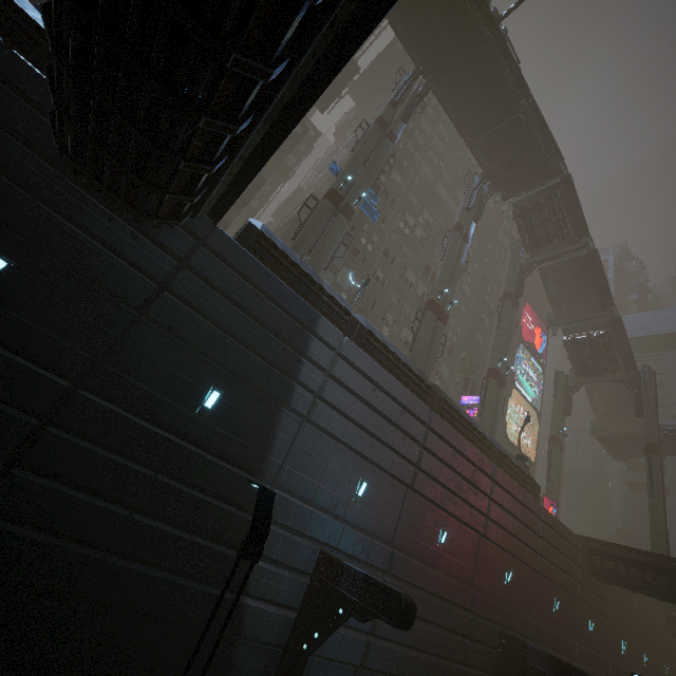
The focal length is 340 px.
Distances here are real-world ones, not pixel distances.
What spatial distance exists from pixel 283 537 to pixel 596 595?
87.9 feet

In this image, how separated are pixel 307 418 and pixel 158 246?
7.08 m

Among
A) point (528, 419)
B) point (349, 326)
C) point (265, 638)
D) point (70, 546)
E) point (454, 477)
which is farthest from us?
point (528, 419)

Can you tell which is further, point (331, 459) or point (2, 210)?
point (331, 459)

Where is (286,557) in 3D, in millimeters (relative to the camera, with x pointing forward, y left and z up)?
(10328, 1565, -6697)

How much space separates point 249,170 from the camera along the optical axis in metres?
8.71

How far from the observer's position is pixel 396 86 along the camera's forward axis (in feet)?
89.3

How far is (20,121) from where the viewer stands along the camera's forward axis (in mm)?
8070

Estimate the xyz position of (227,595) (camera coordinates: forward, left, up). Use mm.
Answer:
(9195, 3003, -6997)

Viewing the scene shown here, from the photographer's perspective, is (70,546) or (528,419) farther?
(528,419)

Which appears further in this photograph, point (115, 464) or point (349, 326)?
point (349, 326)

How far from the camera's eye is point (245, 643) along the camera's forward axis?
9.41 meters

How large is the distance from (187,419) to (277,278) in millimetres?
5376

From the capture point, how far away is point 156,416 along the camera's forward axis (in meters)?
8.99

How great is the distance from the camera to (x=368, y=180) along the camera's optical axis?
891 inches

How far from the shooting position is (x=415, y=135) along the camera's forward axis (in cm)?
4047

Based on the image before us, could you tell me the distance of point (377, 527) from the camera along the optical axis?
13.0m

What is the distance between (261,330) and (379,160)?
18415 mm

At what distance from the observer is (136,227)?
934cm

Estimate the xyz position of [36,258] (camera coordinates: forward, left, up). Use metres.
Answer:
(8.00, 7.13, 1.89)

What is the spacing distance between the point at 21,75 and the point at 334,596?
15795 millimetres

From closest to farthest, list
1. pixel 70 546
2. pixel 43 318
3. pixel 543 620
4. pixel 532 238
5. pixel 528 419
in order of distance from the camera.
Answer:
pixel 70 546
pixel 43 318
pixel 543 620
pixel 528 419
pixel 532 238

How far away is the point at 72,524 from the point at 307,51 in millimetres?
10487
